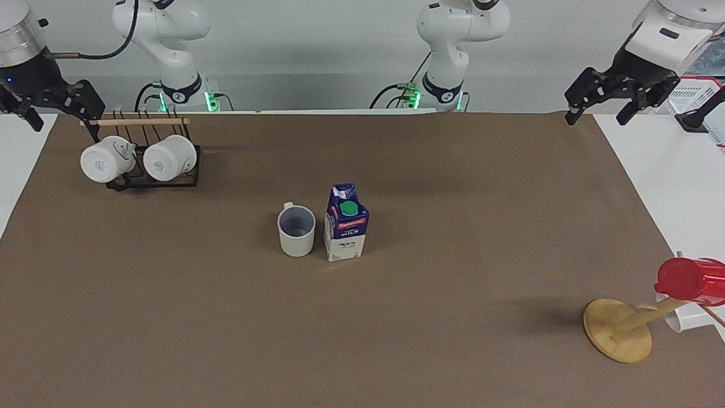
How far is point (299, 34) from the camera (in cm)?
173.0
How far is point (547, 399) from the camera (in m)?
0.804
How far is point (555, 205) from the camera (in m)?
1.071
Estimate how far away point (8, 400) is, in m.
0.784
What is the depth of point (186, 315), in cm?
88.7
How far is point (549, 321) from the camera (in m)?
0.892
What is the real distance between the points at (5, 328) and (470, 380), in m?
0.943
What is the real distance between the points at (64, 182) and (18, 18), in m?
0.679
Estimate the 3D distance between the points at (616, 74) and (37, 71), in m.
0.815
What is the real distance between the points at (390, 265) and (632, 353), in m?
0.504
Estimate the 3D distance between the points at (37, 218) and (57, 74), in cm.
57.6
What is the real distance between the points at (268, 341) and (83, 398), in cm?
35.8
